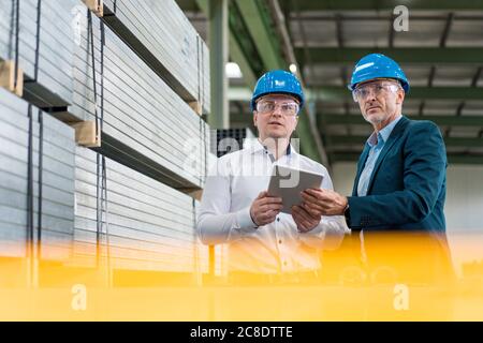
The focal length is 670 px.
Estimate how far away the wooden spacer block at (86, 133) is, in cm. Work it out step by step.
Edges: (74, 133), (101, 133)
True size ≈ 12.2 cm
Size in pixels = 101 - 74 = 27 px
Depth = focal length · true size / size in pixels = 670 · 12.2 / 27 = 302.7 cm
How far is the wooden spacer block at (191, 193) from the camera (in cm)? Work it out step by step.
Edges: (179, 190), (202, 191)
True size ≈ 17.9 cm
Size in pixels = √((202 - 179)² + (191 - 190)²) = 23 px
Depth = focal length · true size / size in pixels = 670 · 17.9 / 23 = 521.4 cm
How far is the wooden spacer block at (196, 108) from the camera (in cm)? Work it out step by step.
Edges: (189, 102), (202, 115)
True size ≈ 14.2 cm
Size in pixels = √((202 - 189)² + (115 - 102)²) = 18 px
Depth = focal length · true size / size in pixels = 670 · 14.2 / 18 = 528.6 cm
